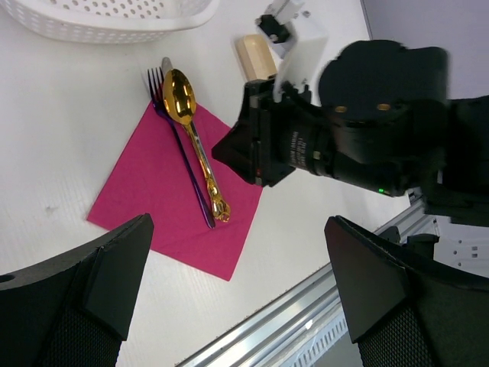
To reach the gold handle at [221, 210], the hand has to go left.
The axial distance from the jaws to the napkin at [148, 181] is 15.2 centimeters.
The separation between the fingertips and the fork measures 30.0 centimeters.
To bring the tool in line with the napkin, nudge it left.
